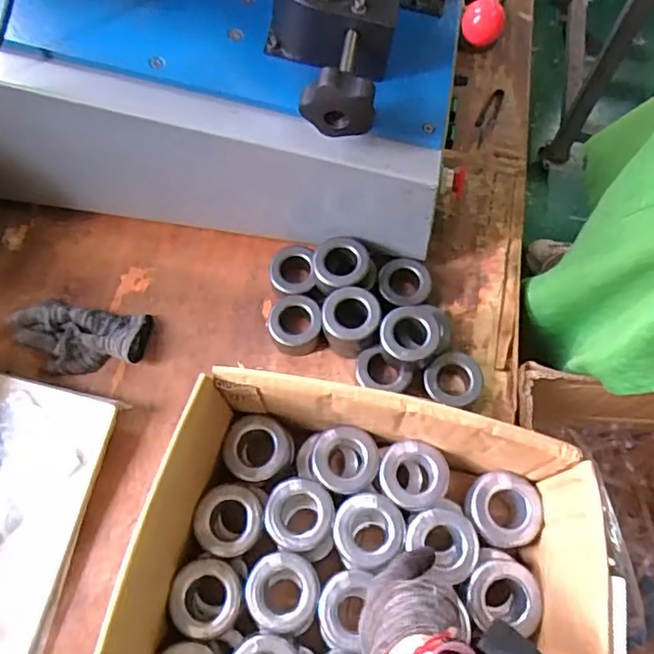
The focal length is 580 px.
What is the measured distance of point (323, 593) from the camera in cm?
49.5

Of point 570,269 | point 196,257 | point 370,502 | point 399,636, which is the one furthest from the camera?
point 196,257

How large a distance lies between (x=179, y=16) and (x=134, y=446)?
0.43 metres

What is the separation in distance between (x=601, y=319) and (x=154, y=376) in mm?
496

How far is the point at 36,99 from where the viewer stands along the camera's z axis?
523 millimetres

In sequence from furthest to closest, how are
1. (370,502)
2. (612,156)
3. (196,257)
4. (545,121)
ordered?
(545,121) → (612,156) → (196,257) → (370,502)

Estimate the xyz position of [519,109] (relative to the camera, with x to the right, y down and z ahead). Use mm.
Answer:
(264, -298, 787)

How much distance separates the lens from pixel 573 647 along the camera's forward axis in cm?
42.4

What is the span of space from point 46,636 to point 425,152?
0.58 metres

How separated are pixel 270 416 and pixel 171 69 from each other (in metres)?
0.34

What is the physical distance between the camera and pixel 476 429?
0.45 m

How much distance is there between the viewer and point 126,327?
64.4 cm

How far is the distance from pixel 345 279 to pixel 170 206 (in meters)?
0.22

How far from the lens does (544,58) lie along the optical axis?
1.61m

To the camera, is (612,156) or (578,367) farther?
(612,156)

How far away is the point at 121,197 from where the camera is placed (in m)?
0.65

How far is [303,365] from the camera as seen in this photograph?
0.66m

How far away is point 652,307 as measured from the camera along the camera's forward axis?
1.648ft

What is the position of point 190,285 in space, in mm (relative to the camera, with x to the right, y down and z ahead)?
(-163, -50, 691)

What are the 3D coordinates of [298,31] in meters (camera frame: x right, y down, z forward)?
(-0.026, -0.267, 0.515)

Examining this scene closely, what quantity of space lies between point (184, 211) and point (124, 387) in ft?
0.68

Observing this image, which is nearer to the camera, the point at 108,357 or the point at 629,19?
the point at 108,357

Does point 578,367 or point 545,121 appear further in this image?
point 545,121
